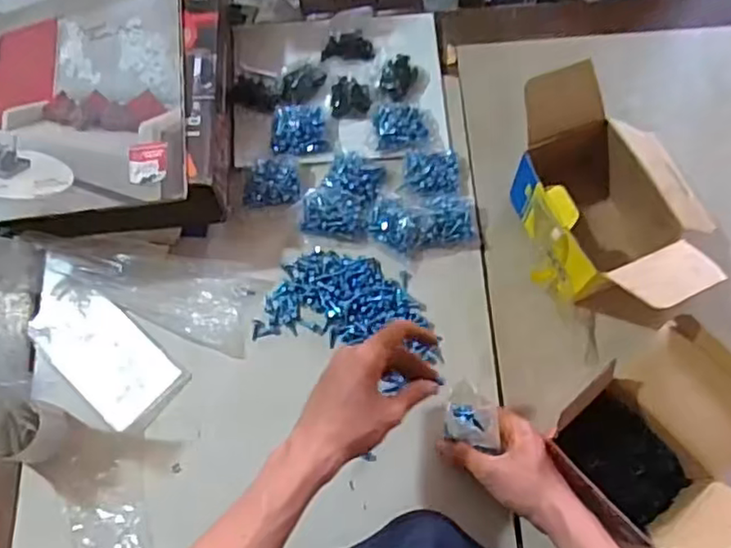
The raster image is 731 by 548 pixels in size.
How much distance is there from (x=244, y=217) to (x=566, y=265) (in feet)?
1.141

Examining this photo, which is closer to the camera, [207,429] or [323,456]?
[323,456]

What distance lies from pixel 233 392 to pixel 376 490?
0.571ft

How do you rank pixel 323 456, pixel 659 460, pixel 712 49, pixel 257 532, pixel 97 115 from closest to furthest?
pixel 257 532 < pixel 323 456 < pixel 659 460 < pixel 97 115 < pixel 712 49

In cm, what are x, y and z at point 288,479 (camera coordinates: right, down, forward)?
(-5.2, 13.9, 43.8)

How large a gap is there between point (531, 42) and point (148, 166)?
477 millimetres

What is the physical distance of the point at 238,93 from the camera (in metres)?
0.758

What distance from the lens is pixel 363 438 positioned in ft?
1.576

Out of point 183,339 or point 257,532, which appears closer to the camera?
point 257,532

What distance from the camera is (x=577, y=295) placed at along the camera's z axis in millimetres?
647

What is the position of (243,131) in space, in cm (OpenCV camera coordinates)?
(-14.0, -16.5, 75.1)

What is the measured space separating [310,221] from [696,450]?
17.04 inches

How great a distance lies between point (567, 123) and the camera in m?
0.627

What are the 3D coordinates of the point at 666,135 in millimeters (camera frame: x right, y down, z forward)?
(361, -166, 757)

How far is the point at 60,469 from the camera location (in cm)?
63.9

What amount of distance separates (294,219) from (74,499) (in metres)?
0.350

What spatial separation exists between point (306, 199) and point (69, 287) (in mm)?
268

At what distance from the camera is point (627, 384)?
56.9cm

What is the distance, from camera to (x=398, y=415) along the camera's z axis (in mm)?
505

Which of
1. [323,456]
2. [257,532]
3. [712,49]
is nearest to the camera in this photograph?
[257,532]

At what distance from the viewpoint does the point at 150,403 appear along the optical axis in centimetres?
65.7

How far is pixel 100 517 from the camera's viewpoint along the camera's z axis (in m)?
0.623

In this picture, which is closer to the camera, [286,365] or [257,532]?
[257,532]
